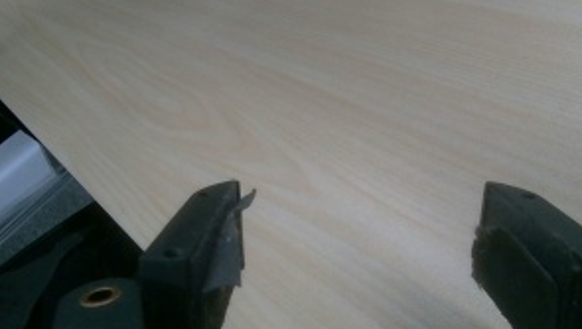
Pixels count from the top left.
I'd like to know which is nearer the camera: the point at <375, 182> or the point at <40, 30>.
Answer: The point at <375, 182>
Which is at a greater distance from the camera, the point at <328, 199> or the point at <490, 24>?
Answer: The point at <490, 24>
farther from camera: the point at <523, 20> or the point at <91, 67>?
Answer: The point at <91, 67>
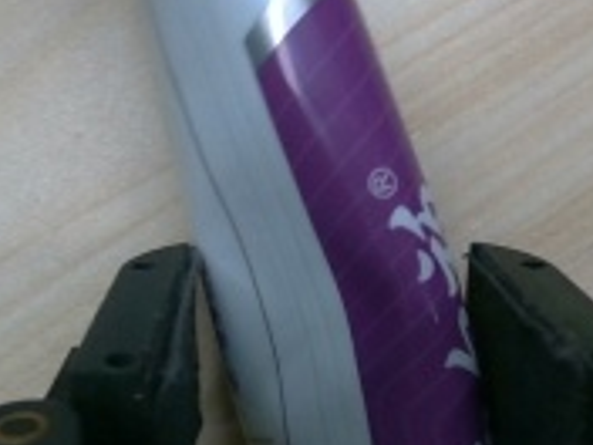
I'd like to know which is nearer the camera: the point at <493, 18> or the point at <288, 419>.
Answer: The point at <288, 419>
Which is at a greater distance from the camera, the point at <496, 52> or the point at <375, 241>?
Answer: The point at <496, 52>
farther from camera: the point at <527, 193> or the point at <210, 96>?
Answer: The point at <527, 193>
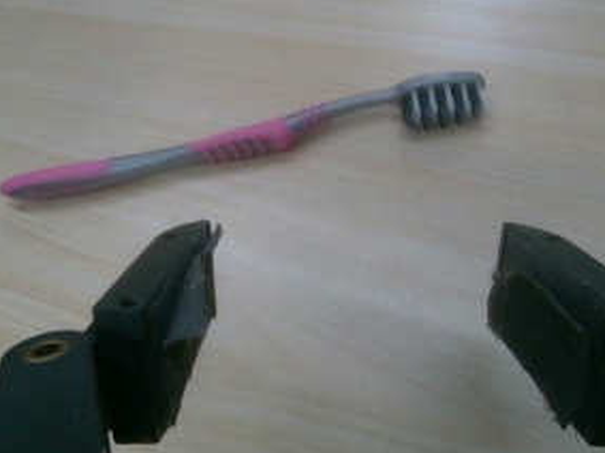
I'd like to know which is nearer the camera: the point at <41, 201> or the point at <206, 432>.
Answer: The point at <206, 432>
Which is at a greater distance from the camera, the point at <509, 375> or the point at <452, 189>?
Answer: The point at <452, 189>
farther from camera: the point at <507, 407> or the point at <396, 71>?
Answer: The point at <396, 71>
